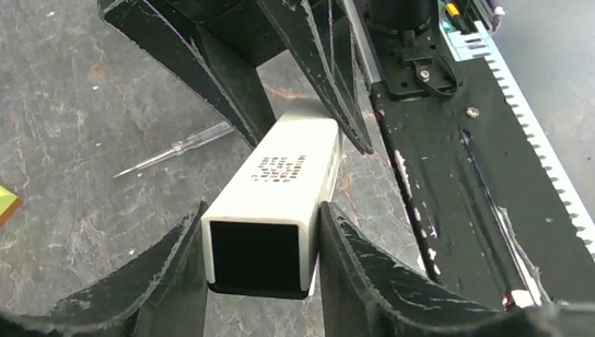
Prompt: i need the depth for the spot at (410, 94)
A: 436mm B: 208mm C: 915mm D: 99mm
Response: A

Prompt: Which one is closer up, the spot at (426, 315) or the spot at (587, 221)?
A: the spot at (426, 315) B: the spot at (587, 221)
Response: A

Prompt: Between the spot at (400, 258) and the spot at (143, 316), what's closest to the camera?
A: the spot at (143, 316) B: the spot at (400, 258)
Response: A

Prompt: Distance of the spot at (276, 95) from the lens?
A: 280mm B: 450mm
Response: B

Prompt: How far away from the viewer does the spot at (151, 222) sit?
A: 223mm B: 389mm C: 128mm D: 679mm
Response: B

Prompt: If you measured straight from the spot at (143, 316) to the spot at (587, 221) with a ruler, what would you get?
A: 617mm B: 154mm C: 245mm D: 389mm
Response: D

